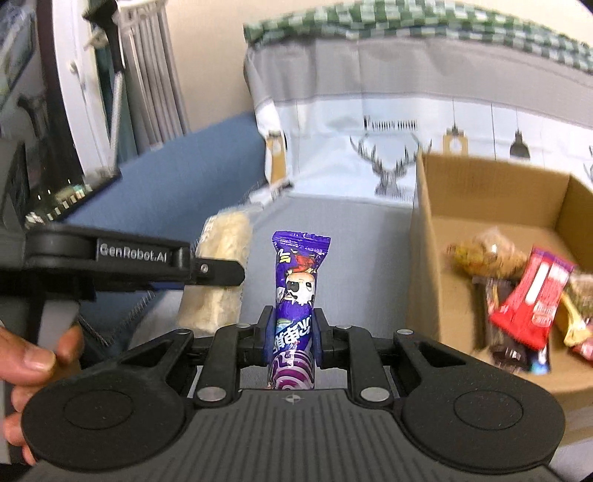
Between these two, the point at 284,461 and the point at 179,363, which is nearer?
the point at 284,461

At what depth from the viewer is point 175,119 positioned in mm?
904

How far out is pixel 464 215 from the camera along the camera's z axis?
37.5 centimetres

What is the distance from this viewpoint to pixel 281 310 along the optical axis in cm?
13.4

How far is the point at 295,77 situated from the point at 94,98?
0.733m

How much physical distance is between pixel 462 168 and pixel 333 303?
0.266m

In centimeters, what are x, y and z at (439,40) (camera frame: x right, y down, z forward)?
(33.8, -48.6, 44.1)

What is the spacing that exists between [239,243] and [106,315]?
0.589 ft

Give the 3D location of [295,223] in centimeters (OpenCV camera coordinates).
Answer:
(0.2, -4.4, 48.0)

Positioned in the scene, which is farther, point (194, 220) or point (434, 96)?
point (434, 96)

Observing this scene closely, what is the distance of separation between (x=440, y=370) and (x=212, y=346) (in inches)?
2.62

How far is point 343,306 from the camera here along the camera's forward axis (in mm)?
312

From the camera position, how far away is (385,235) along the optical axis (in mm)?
417

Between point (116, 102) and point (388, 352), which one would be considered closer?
point (388, 352)

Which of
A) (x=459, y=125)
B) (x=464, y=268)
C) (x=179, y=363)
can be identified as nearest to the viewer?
(x=179, y=363)

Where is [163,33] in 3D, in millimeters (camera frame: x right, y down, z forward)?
(-490, -808, 713)

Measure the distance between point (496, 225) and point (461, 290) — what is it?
179mm

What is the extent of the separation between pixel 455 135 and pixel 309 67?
0.383m

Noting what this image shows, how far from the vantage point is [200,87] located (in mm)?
873

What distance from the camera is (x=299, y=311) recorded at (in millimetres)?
132

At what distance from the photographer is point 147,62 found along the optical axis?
0.695 meters

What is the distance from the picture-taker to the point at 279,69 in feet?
1.945

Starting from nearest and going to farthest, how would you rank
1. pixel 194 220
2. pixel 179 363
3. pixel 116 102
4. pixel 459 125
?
pixel 179 363, pixel 194 220, pixel 459 125, pixel 116 102
